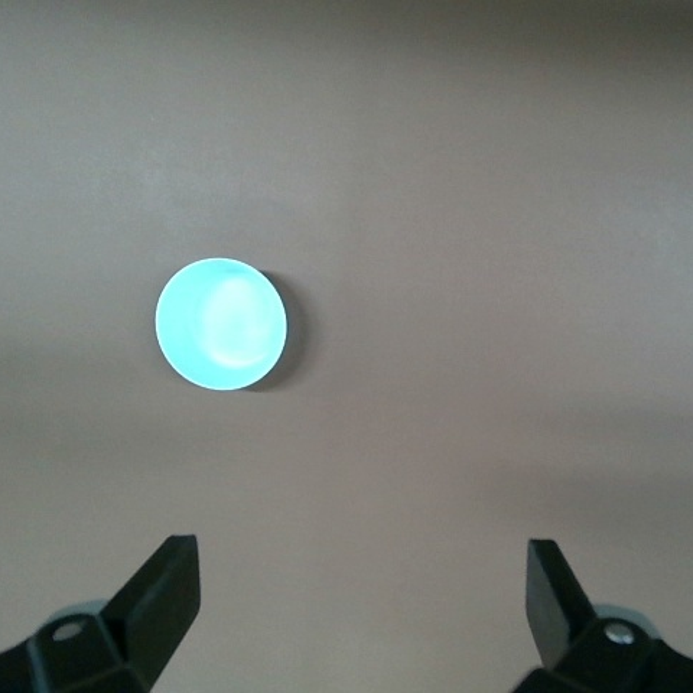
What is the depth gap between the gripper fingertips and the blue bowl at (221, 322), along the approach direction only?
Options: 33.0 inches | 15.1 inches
15.1 inches
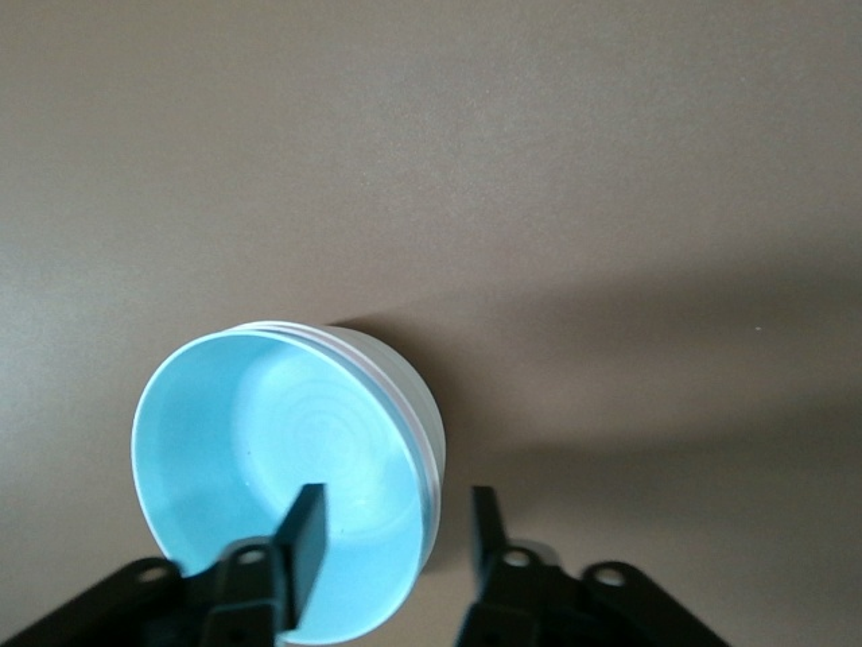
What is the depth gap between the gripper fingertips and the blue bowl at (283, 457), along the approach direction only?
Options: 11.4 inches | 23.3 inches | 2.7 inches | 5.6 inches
2.7 inches
